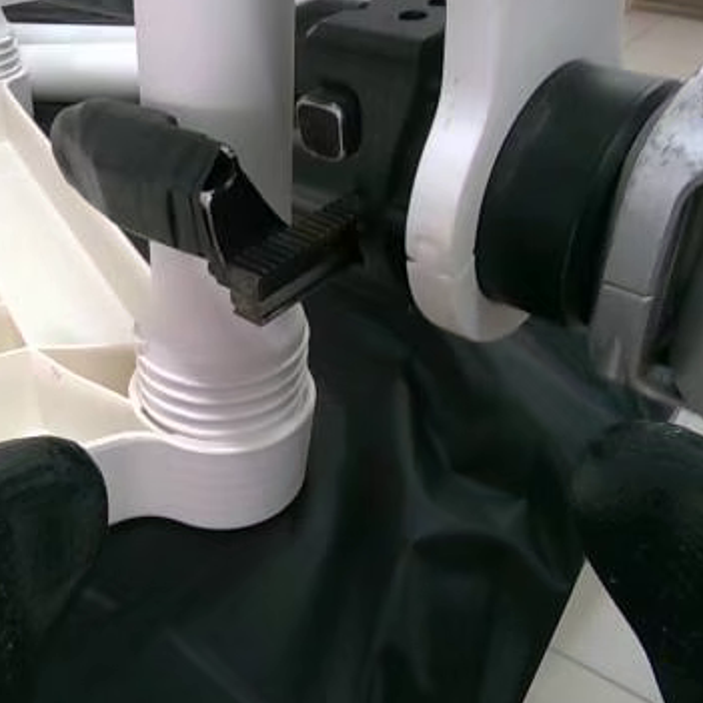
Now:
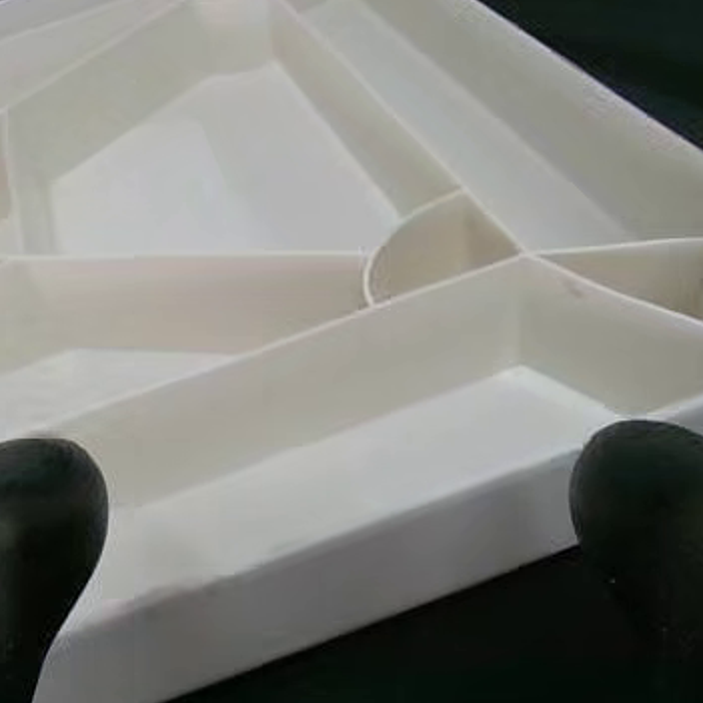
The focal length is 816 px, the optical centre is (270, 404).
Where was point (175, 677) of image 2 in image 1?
out of view
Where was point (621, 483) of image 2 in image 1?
on the gripper
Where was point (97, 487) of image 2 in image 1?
on the gripper
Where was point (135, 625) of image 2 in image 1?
out of view
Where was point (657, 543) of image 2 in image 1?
on the gripper
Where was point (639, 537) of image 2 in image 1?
on the gripper
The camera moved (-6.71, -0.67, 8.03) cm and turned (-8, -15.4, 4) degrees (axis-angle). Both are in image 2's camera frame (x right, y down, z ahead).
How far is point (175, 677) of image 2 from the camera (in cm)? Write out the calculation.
In image 1: out of view, so can't triangulate
Depth ≈ 13.0 cm
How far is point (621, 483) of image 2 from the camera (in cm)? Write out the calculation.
In image 1: it moves with the camera, so can't triangulate
Depth ≈ 9.0 cm
